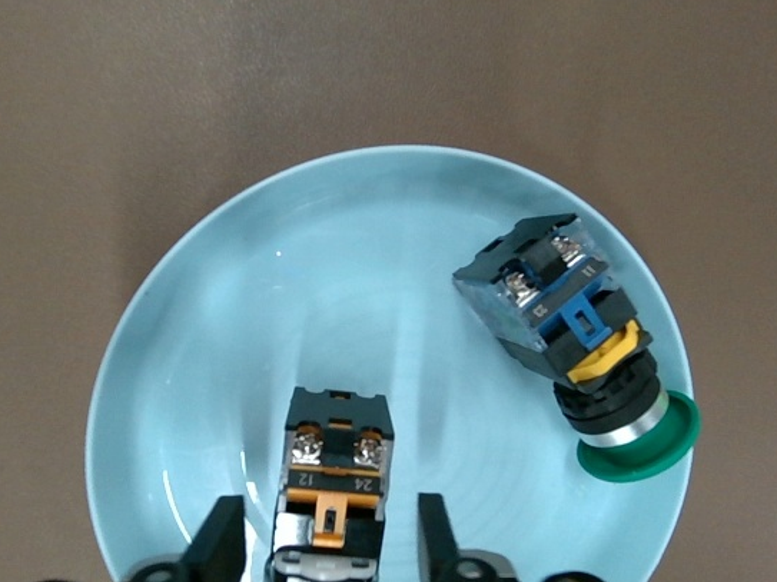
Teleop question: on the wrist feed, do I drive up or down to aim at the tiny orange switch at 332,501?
Up
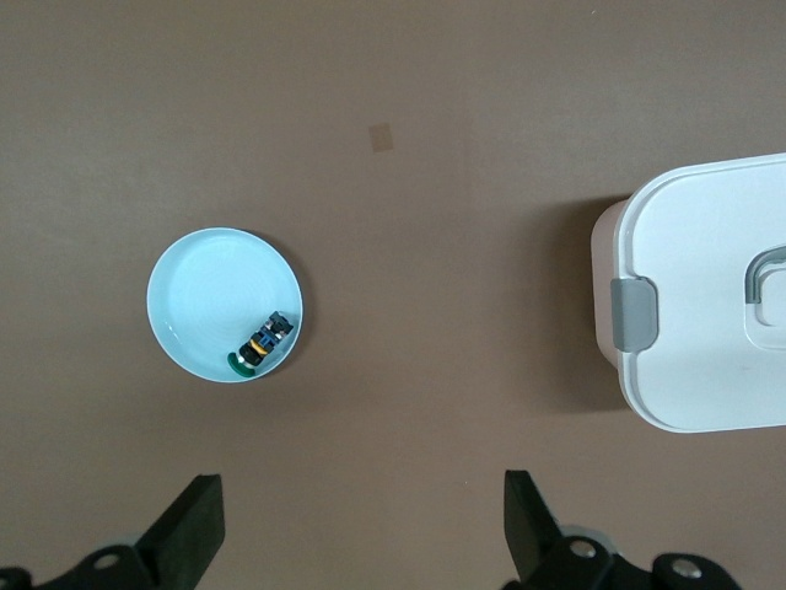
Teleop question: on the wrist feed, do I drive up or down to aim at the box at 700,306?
Up
